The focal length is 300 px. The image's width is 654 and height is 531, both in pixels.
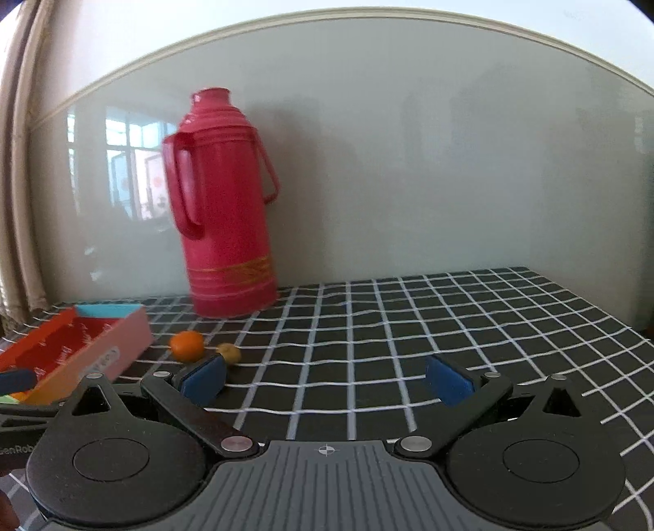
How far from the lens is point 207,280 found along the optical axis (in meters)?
0.443

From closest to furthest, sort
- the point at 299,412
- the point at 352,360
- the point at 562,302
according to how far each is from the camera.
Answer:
1. the point at 299,412
2. the point at 352,360
3. the point at 562,302

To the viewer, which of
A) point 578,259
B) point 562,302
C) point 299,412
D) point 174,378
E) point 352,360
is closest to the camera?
point 174,378

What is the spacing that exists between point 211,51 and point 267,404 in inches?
25.44

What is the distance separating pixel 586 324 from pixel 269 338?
426 mm

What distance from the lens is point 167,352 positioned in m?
0.358

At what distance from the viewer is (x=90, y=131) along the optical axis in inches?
20.32

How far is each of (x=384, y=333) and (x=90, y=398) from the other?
1.083 feet

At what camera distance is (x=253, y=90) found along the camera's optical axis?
0.491m

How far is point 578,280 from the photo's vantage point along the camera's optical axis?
551 millimetres

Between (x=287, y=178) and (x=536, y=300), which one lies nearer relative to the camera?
(x=536, y=300)

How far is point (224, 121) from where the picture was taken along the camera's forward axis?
38.4 centimetres

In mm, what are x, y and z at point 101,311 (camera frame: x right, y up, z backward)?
(-344, -46, -380)

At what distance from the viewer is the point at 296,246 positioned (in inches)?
22.39

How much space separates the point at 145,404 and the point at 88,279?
2.550ft

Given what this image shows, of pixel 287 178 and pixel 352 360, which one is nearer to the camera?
pixel 352 360

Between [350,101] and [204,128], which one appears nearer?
[204,128]

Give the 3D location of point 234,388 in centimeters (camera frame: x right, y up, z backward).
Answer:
(-8.9, -10.5, -28.1)

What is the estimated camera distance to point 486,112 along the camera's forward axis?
0.477 m

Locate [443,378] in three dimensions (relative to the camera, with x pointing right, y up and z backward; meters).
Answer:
(0.046, -0.038, -0.109)

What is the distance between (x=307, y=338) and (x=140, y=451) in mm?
328

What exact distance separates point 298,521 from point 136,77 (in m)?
0.793

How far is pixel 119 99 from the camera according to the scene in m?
0.495
